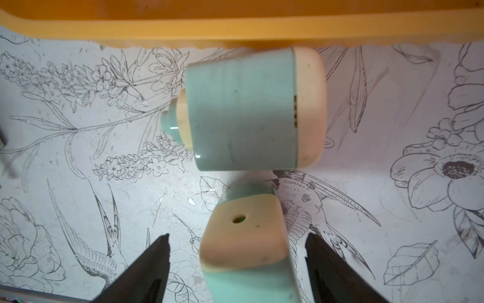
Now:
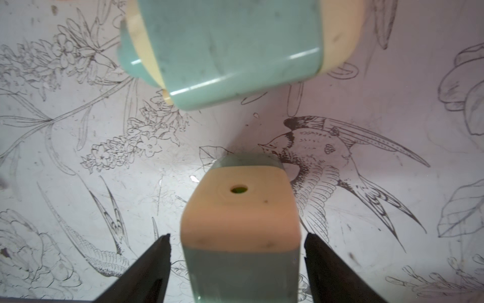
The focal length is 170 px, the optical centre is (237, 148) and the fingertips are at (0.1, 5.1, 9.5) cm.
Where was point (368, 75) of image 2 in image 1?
[341, 149]
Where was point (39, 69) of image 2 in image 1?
[76, 87]
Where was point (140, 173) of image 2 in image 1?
[145, 188]
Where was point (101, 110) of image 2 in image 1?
[123, 131]
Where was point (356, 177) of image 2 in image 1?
[324, 224]
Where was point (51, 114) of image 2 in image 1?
[77, 124]
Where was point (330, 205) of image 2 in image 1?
[301, 243]
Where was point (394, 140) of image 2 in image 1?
[355, 200]
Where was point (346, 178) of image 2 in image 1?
[316, 224]
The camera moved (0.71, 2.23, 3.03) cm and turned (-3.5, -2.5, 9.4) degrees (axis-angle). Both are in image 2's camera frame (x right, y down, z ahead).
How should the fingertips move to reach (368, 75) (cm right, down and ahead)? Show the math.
Same point in image 1: (341, 149)
Lens distortion: small, but non-square pixels can throw off triangulation
Depth by eye ≈ 11.7 cm
Right of the camera ≈ 9.0 cm
Down from the camera ≈ -4.7 cm
From the fingertips = (right, down, depth) - fingertips = (9.0, -4.7, 11.7) - (0.1, 5.1, 9.5) = (8.9, -9.8, 2.2) cm
Is that point where the fingertips would close? no
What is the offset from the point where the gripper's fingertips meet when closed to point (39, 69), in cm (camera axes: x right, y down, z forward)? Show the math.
Same point in image 1: (76, 87)
Lens distortion: small
Without the rotation = (76, 87) rotated by (3.5, 2.5, -9.4) degrees = (78, 104)
Disparity in x = 78 - 39 = 39 px
Pixels from centre = 78 - 237 = -159 px
Depth = (focal length · move right - pixels from centre · move ahead) / disparity = (170 · 0.71 - (-159) · 3.03) / 39 = (120.7 - (-481.77)) / 39 = 602.47 / 39 = 15.4 cm
Right of the camera ≈ -18.1 cm
Down from the camera ≈ -6.7 cm
From the fingertips = (right, down, depth) - fingertips = (-18.1, -6.7, 15.4) - (0.1, 5.1, 9.5) = (-18.2, -11.8, 5.9) cm
Is that point where the fingertips would close? no
